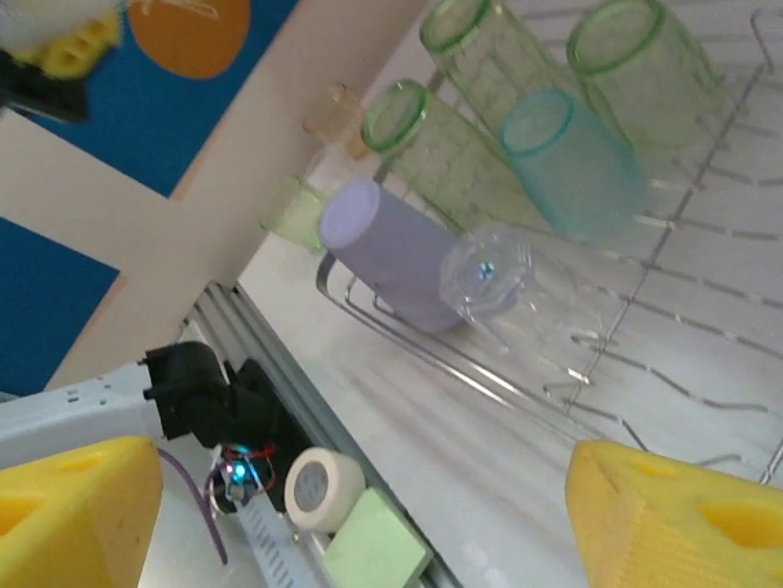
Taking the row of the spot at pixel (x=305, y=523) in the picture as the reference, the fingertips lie above it.
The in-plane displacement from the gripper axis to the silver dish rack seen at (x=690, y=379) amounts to 8.2 inches to the right and 5.6 inches down.
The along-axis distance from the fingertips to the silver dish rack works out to 8.0 inches.
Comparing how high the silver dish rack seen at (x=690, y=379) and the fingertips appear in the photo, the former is higher.
